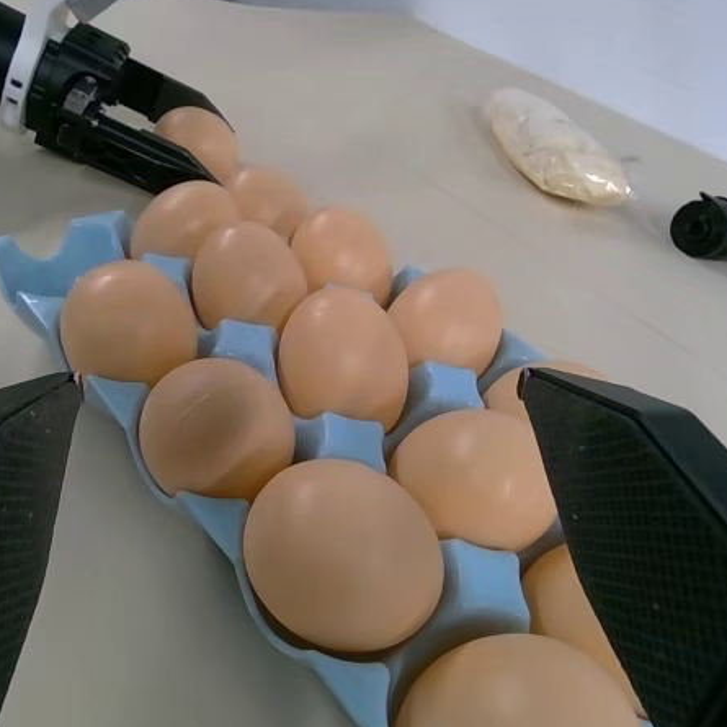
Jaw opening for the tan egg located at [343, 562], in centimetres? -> Roughly 4.6 centimetres.
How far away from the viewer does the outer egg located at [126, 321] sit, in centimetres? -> Approximately 19.0 centimetres.
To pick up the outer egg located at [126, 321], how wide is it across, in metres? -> The outer egg located at [126, 321]: about 0.040 metres.
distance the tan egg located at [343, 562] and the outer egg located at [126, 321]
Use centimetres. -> Looks like 9.3 centimetres.
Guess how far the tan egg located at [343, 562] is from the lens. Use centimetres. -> The tan egg located at [343, 562] sits about 14.1 centimetres away.
